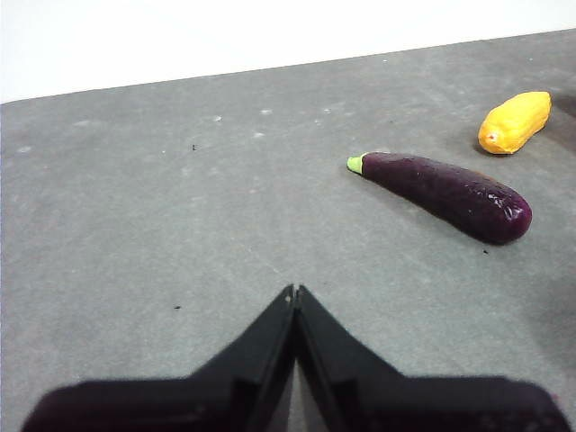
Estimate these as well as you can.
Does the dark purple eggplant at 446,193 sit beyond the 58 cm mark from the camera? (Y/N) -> N
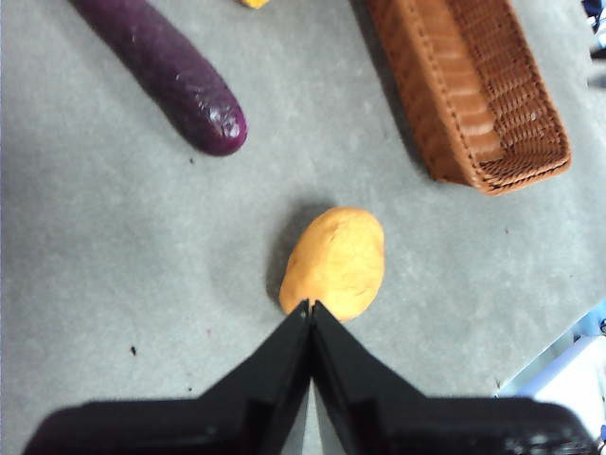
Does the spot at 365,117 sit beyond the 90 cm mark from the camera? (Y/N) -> N
